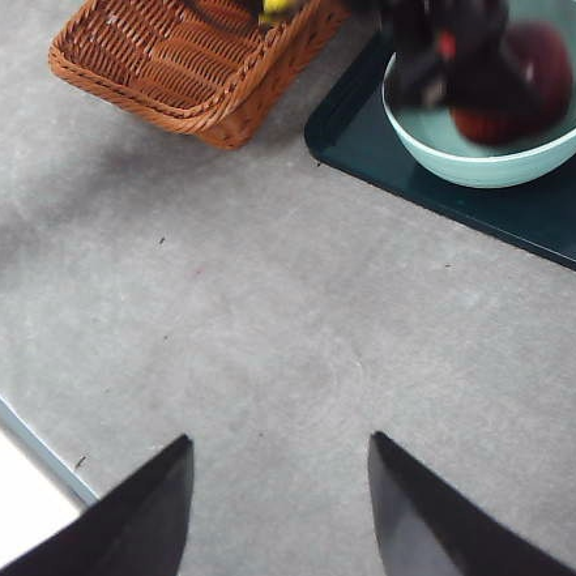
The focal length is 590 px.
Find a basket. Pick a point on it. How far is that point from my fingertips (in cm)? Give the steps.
Where the fingertips would meet: at (282, 453), depth: about 12.3 cm
Basket: at (193, 77), depth: about 46.5 cm
Forward = object depth - fingertip depth = 46.5 - 12.3 = 34.2 cm
Right of the fingertips: about -6.7 cm
Down from the fingertips: about -21.4 cm
Distance = sqrt(forward^2 + right^2 + down^2) = sqrt(34.2^2 + (-6.7)^2 + (-21.4)^2) = 40.9 cm
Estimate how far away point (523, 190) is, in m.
0.339
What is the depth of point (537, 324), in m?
0.309
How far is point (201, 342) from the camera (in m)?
0.369
